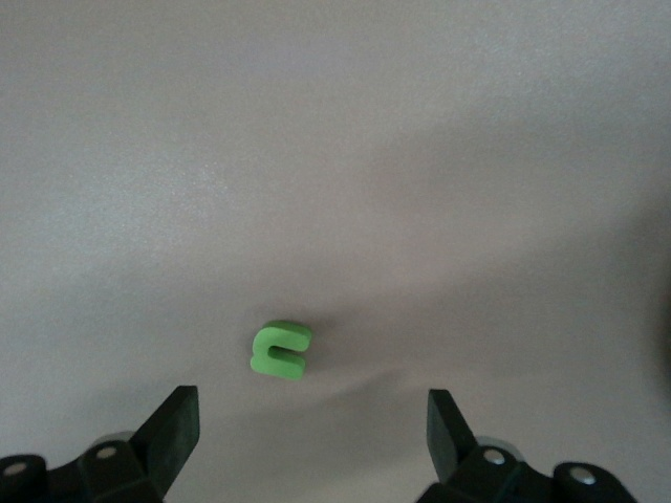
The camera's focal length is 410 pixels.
Depth to the small green letter at <281, 350>, please. 18.5cm from the camera.
I'd like the distance from the camera to the spot at pixel <607, 371>. That's 17.7cm.
What's the camera depth reading for the spot at pixel <329, 165>? Close to 16.8cm.
How far back from the lens is the spot at pixel <328, 400>? Looks like 19.0cm.
Which of these two is further from the camera: the spot at pixel <343, 434>, the spot at pixel <230, 91>? It's the spot at pixel <343, 434>.
